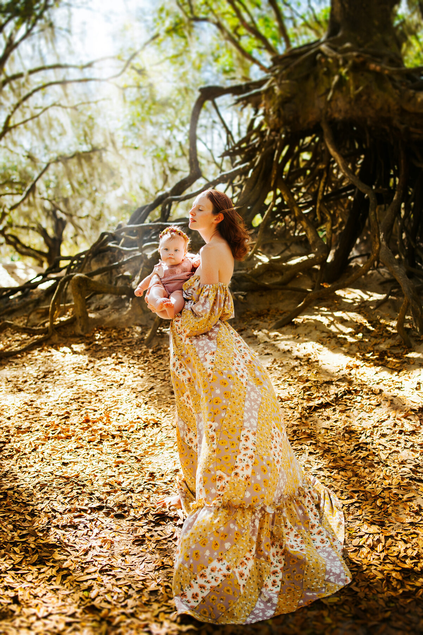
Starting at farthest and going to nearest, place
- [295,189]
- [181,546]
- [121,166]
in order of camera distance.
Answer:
[121,166] → [295,189] → [181,546]

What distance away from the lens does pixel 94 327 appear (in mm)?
5930

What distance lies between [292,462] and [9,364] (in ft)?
13.2

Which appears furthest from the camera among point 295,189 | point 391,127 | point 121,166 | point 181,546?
point 121,166

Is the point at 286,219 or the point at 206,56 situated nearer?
the point at 286,219

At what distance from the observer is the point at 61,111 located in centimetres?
951

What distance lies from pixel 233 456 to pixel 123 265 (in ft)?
15.6

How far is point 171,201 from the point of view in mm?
6195

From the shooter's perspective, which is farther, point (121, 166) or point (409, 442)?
point (121, 166)

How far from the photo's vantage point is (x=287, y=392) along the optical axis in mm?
3820

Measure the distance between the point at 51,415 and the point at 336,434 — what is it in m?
2.49

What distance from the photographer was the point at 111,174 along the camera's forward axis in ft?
32.7

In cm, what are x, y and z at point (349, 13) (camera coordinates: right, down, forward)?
(194, -426, 583)

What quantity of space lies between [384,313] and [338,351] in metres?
1.04

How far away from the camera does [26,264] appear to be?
1035cm

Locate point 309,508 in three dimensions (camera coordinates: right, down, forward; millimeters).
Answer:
(527, 1030, 2240)

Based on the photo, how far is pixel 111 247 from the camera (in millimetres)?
6566

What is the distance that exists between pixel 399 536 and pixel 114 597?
57.7 inches

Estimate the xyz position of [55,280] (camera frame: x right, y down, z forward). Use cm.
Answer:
(-245, -58, 654)

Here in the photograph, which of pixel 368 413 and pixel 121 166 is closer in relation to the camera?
pixel 368 413

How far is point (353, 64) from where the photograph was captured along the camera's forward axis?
17.0 ft

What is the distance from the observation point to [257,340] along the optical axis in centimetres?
491

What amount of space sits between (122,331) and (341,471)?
12.2 feet
